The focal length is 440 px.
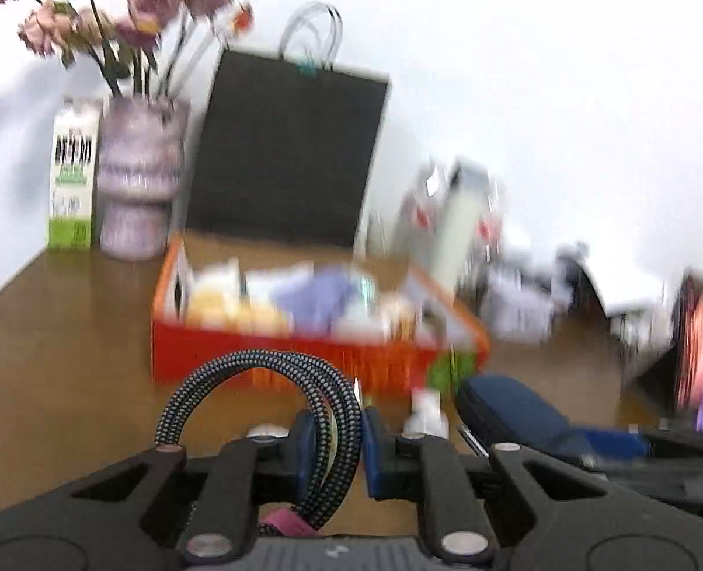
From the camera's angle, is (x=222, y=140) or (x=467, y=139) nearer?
(x=222, y=140)

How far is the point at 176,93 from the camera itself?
597mm

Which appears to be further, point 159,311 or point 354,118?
point 354,118

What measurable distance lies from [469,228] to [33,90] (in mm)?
758

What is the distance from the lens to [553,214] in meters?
0.836

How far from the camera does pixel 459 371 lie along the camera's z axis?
1.418 feet

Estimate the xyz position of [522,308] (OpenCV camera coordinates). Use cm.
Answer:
(26.3, 3.3, 63.5)

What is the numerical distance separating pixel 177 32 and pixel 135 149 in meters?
0.174

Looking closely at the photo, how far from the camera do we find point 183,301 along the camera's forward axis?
17.69 inches

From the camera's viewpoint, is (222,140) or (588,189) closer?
(222,140)

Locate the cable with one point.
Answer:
(249, 381)

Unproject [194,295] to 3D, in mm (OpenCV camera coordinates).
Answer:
(-152, 9, 406)

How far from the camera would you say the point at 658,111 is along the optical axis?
789 mm

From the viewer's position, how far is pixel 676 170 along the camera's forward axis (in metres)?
0.861

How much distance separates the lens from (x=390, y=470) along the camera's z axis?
3.57 inches

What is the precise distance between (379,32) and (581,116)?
449mm

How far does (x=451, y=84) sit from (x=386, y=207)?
0.252 meters

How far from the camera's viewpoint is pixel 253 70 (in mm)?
537
